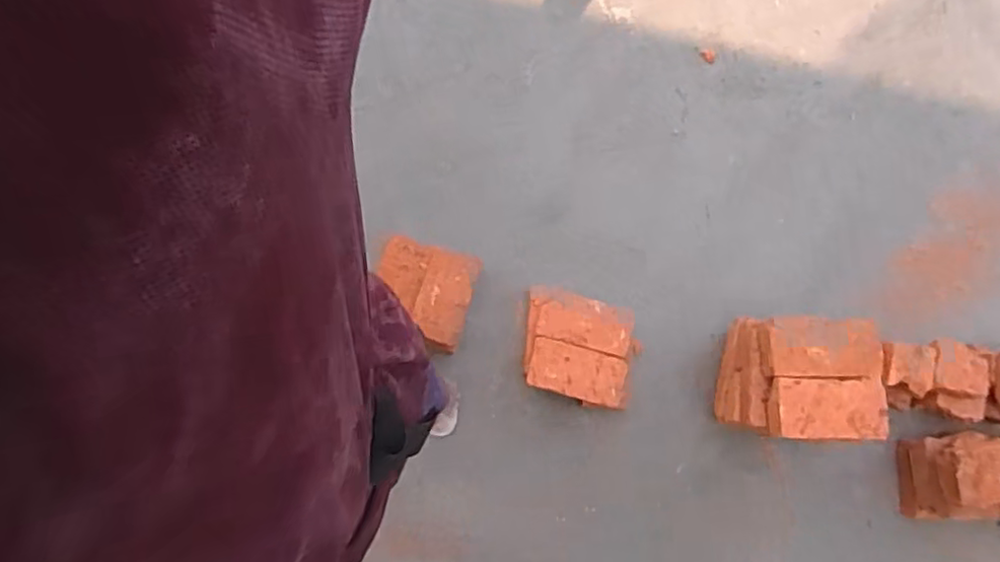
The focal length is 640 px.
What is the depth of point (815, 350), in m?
1.120
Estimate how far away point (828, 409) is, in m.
1.103
